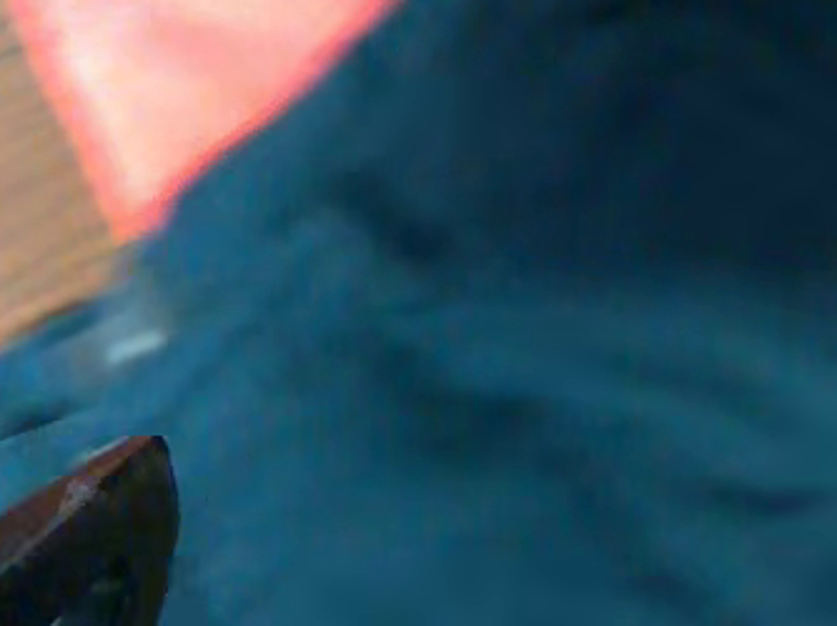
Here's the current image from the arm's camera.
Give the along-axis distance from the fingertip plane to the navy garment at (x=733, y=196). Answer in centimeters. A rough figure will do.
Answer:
Approximately 8 centimeters
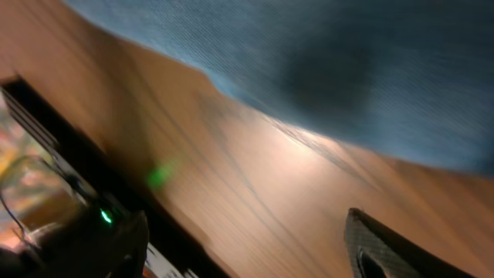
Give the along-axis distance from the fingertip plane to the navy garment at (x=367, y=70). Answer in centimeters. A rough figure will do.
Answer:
Approximately 3 centimeters
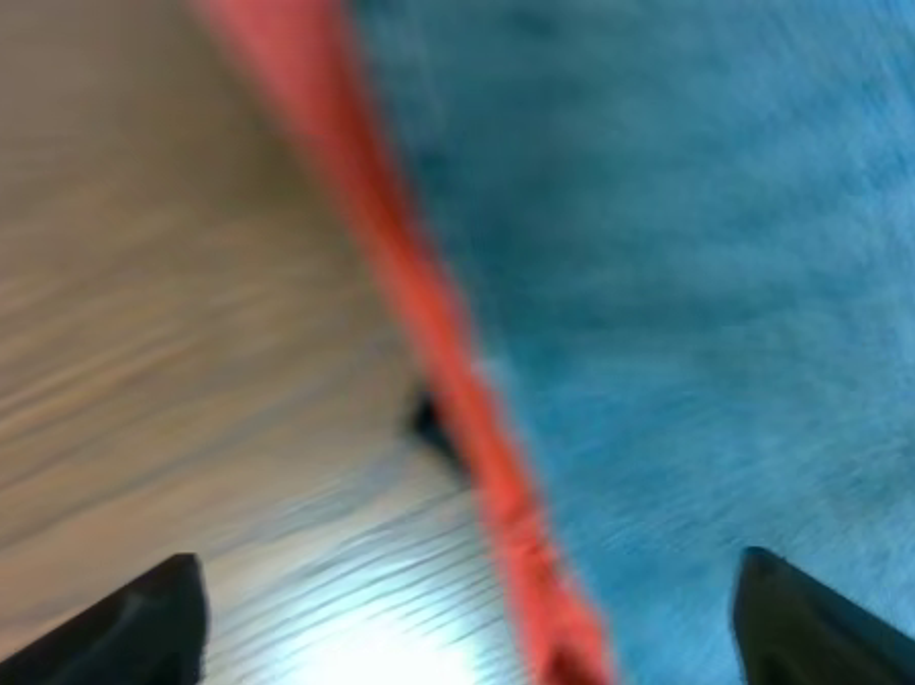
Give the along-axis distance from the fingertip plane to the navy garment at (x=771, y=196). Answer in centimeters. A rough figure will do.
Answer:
Approximately 10 centimeters
